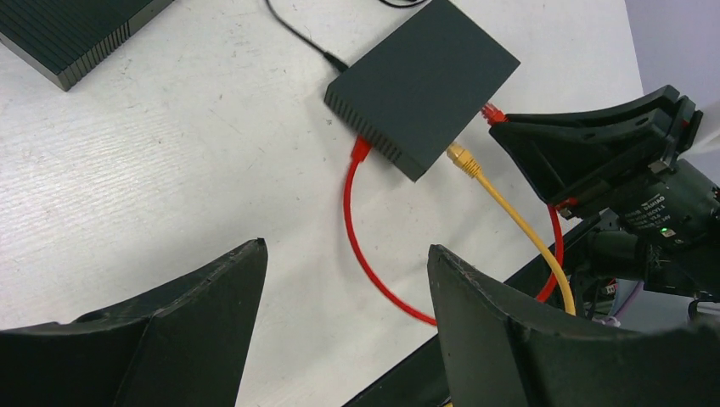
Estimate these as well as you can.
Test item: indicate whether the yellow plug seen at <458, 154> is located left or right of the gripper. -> Right.
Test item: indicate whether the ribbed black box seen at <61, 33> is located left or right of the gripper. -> Left.
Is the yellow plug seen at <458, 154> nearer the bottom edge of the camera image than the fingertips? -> No.
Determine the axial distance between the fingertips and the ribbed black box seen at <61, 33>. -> 11.1 cm.
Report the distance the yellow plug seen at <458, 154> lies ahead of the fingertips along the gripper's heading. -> 13.8 cm.
